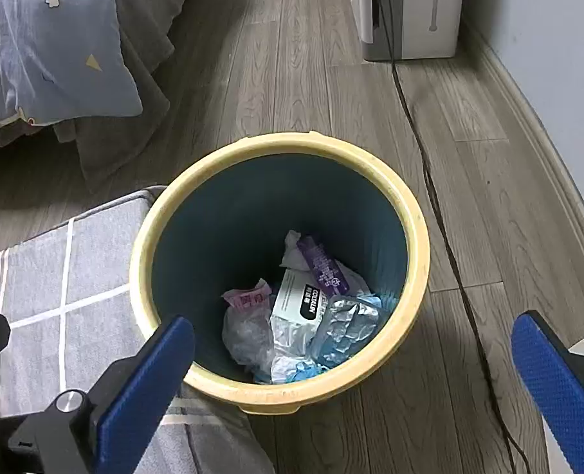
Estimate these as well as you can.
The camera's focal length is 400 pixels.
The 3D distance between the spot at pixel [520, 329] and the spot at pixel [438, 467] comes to 437 mm.
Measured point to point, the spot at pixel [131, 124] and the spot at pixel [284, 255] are 494 mm apart.
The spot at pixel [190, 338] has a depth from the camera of 113 mm.
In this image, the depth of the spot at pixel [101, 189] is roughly 785 mm.
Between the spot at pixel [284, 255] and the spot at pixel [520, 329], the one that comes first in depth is the spot at pixel [520, 329].
